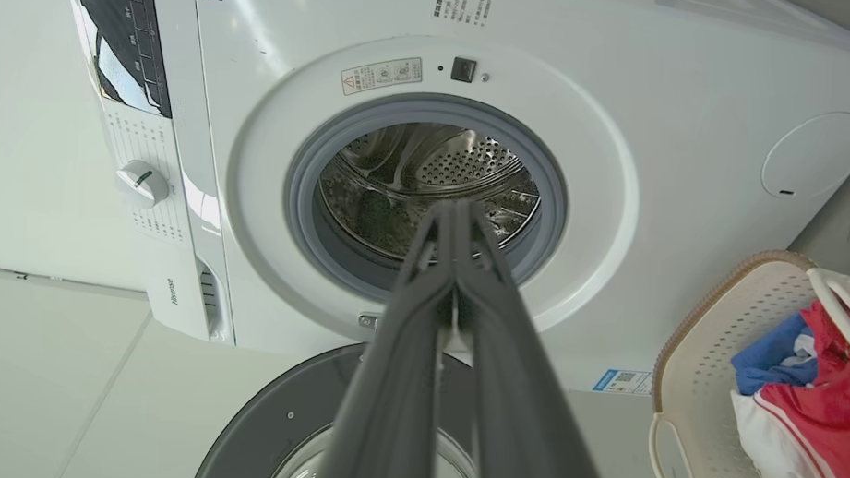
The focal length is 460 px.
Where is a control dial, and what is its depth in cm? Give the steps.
Position in the image: (141, 183)
Edges: (126, 164), (156, 203)
Apparent span = √((156 - 126)² + (203 - 164)²) = 49 px
True span ≈ 5.3 cm
Distance from the camera = focal length · true span / apparent span = 460 · 5.3 / 49 = 49.8 cm
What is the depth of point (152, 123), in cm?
48.0
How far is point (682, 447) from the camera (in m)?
0.55
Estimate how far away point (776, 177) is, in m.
0.50
